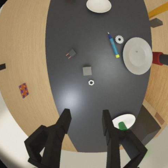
distance from camera to the plug at 71,53? approximately 32.1 cm
What's the z-distance of the block at 87,70 from the camera? approximately 32.9 cm
Tell me if the nut at 91,83 is nearer to the camera than 20 cm. Answer yes or no. no
Need depth of the plate at 138,58 from the camera. approximately 30.5 cm
So how far is the cup at 122,126 from the nut at 91,83? approximately 38.9 cm
How far does the block at 87,70 sit from the gear at 119,39? approximately 22.3 cm
What's the camera depth reading for the gear at 119,39? approximately 28.0 cm
If I'm looking through this camera, how far away is the point at 126,73? approximately 34.8 cm
